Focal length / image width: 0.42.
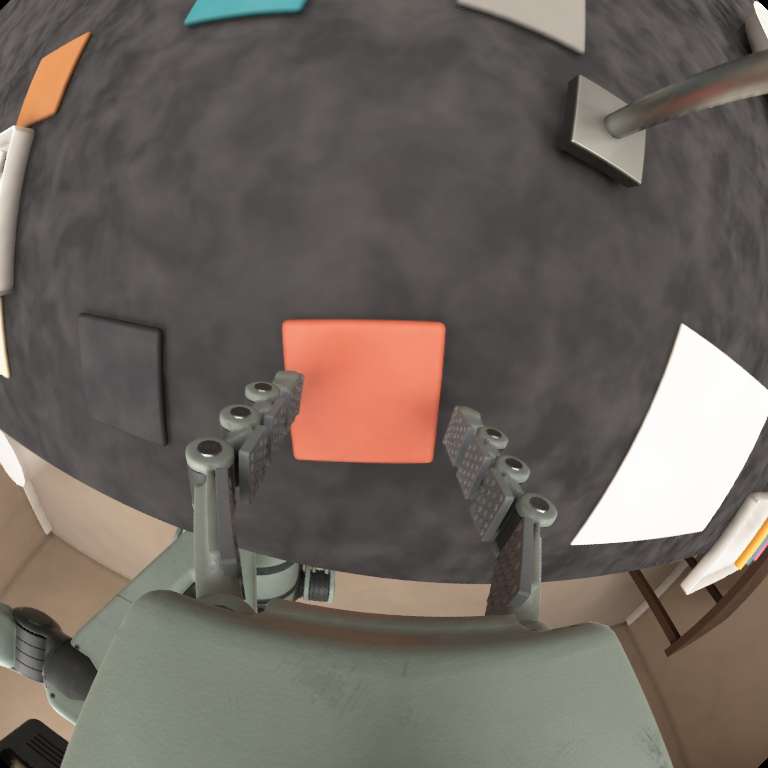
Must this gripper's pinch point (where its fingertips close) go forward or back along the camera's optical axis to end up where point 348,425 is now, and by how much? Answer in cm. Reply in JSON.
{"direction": "forward", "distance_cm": 4.0}

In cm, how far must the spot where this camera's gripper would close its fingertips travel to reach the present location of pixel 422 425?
4.9

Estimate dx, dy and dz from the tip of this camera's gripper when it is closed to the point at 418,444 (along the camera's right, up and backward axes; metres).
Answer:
(0.024, -0.019, -0.045)

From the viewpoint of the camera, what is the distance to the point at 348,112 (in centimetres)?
13.1

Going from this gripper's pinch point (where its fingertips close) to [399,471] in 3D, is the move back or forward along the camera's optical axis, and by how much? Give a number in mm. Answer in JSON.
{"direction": "forward", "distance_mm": 62}

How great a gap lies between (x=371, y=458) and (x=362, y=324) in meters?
0.083

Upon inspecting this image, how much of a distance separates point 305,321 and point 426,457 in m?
0.109

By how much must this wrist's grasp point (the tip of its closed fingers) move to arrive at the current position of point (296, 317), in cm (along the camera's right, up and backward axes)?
(-4.5, 5.5, -2.5)

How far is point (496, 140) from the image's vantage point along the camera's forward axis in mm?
136

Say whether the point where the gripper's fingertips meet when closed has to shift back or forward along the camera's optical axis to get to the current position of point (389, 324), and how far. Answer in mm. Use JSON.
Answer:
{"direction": "forward", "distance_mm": 19}

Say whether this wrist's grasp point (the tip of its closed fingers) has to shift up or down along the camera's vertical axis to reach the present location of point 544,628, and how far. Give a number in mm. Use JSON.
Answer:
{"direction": "down", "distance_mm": 34}

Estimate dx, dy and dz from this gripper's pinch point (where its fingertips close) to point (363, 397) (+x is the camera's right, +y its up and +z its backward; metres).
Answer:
(-0.008, 0.011, -0.034)

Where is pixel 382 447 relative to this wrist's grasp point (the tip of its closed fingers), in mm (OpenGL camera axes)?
(3, -20, -46)

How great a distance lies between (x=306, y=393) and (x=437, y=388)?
7.5 cm

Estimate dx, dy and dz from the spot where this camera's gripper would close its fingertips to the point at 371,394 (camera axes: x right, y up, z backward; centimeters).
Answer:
(-0.4, 1.2, -3.3)

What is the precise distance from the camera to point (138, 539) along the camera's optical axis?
1.307m

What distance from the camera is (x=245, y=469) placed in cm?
9.0

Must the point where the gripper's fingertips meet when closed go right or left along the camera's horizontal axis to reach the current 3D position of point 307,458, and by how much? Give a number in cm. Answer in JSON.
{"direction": "left", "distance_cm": 4.5}

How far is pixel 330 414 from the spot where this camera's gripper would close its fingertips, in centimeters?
4.6

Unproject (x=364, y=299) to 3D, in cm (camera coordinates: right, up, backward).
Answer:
(-1.1, 4.6, -17.0)
